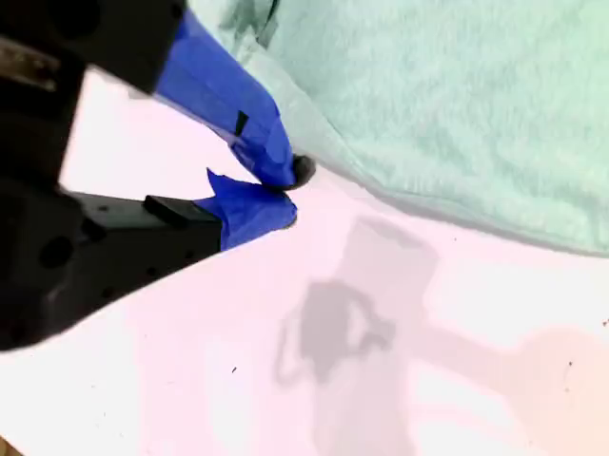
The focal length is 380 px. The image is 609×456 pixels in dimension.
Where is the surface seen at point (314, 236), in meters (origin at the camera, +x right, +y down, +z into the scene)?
(0.004, 0.002, 0.196)

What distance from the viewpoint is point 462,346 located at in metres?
0.151

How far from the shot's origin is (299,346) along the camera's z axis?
20.1 cm

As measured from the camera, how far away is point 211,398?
23.9cm

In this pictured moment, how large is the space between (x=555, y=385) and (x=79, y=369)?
0.332 metres

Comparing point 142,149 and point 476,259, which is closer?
point 476,259

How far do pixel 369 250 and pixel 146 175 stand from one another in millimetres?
175

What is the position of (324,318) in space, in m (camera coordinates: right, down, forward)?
(0.009, 0.044, 0.192)

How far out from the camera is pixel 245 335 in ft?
0.734

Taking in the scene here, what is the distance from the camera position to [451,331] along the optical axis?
15.4 cm

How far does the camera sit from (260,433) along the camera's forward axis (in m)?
0.216

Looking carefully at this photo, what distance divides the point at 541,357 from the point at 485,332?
2.0 centimetres

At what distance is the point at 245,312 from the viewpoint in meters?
0.224

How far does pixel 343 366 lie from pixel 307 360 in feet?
0.073

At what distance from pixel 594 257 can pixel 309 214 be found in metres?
0.121

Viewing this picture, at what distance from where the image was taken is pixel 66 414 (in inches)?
12.41

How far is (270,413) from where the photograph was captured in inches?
8.35

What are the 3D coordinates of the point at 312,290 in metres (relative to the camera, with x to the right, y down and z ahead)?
(0.003, 0.030, 0.197)

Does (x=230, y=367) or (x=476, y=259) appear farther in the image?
(x=230, y=367)

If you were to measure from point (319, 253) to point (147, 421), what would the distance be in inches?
7.48

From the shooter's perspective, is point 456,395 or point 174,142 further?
point 174,142
